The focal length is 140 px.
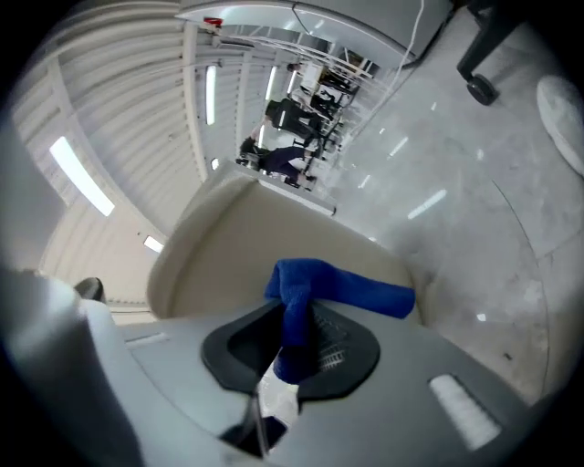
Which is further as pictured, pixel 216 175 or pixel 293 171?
pixel 293 171

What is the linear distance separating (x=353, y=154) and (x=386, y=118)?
14.14 inches

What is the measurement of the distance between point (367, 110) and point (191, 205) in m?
1.473

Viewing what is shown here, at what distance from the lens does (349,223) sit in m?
0.627

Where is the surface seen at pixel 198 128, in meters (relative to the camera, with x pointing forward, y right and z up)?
(2.150, -2.022, 2.155)

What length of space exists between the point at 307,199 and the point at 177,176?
3358 mm

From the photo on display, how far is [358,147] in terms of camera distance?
0.842 m

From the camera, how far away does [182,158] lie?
233.1 centimetres

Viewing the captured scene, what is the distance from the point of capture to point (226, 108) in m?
2.764

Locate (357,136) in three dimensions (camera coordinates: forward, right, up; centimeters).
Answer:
(94.7, 51.6, 77.4)

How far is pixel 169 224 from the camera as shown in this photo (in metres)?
2.729

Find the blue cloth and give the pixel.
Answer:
[315,287]

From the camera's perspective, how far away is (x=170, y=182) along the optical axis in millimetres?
2310

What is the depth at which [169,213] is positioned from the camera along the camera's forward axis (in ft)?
8.589

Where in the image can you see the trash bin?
(228,255)

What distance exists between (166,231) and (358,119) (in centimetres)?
427.8

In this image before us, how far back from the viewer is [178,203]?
9.295 feet
